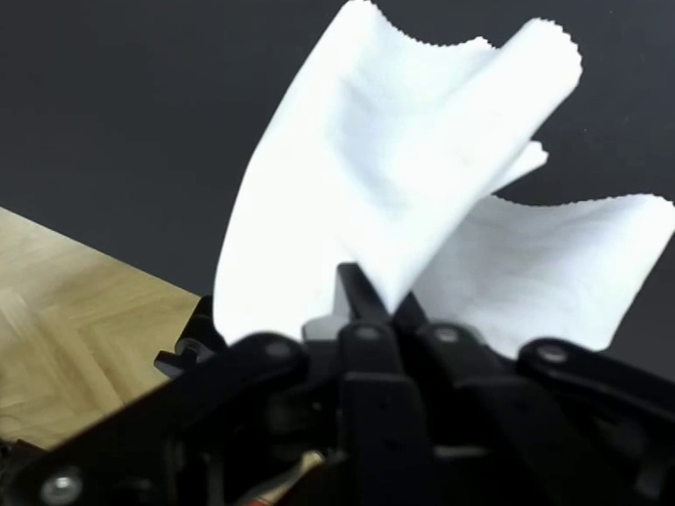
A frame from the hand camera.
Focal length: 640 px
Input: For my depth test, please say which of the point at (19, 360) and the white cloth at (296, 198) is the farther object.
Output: The point at (19, 360)
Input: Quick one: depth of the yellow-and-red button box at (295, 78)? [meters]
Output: I can't see the yellow-and-red button box here.
